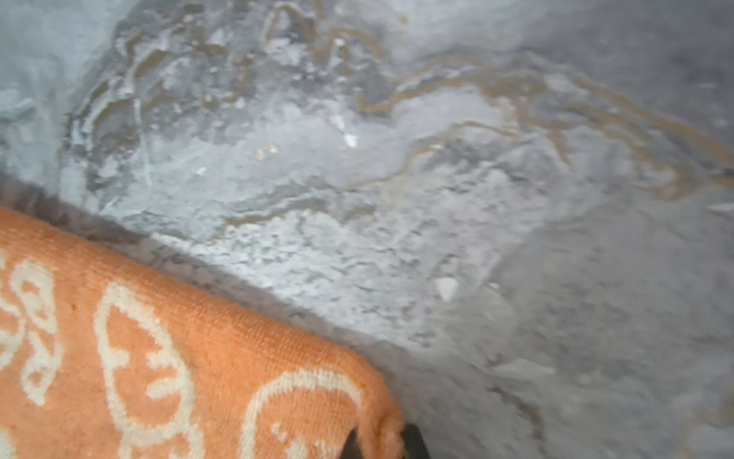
Question: Which lies at the greater depth: point column 21, row 59 or point column 674, row 294?
Answer: Point column 21, row 59, it's more distant.

Question: Let me check the distance from point column 404, row 9 to point column 262, row 374.
Answer: About 10.2 cm.

Question: Please estimate how far point column 21, row 59 lies from point column 490, row 431.
Answer: That's roughly 19.6 cm.

Question: Tell me the distance from the viewpoint to point column 262, row 374.
Answer: Somewhere near 10.0 cm.

Question: Determine the distance from point column 514, row 69 to point column 299, row 431.
Answer: 10.7 cm

Question: Is point column 514, row 69 nearer than 4 cm to the camera or not? (yes/no)
Answer: no

Question: Give me the range from the camera to point column 490, row 431.
Answer: I'd say 8.8 cm.

